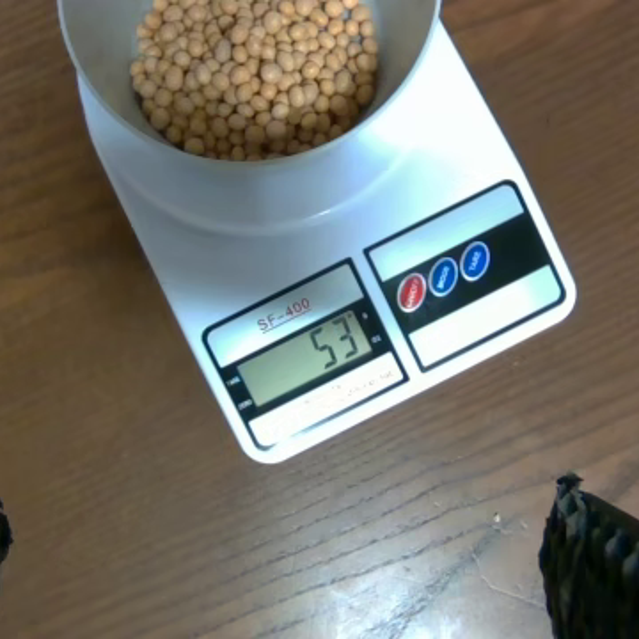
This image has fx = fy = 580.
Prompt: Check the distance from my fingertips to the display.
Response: 14.1 centimeters

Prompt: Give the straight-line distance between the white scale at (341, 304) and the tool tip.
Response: 14.4 centimeters

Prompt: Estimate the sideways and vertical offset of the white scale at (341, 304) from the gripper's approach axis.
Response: right: 2.6 centimeters, then down: 2.4 centimeters

